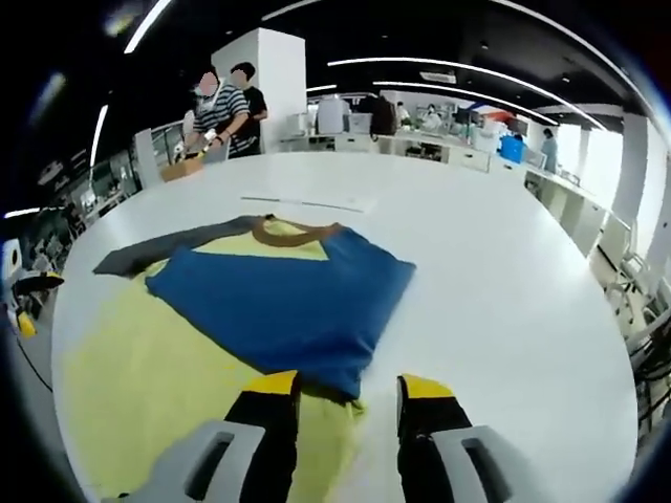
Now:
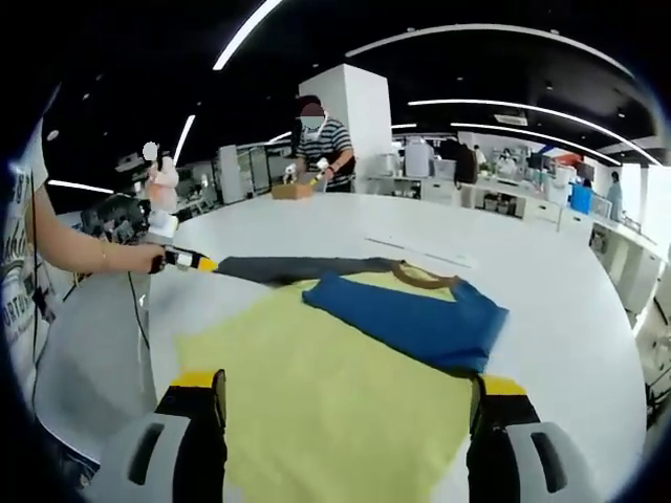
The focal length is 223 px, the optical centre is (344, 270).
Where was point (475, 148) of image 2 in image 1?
[398, 104]
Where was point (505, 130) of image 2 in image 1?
[432, 88]
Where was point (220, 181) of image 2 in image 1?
[138, 170]
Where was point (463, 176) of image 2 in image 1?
[380, 129]
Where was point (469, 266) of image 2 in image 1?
[361, 211]
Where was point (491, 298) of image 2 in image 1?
[387, 249]
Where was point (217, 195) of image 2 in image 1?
[136, 185]
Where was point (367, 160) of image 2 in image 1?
[278, 123]
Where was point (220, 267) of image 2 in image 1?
[99, 266]
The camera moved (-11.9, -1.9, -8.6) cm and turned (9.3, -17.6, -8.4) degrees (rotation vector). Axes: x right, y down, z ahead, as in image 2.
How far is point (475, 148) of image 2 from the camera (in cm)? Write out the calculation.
In image 1: (398, 104)
Lens distortion: too large to triangulate
Depth ≈ 444.1 cm
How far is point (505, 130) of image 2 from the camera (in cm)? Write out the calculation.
In image 1: (432, 88)
Lens distortion: too large to triangulate
Depth ≈ 377.6 cm
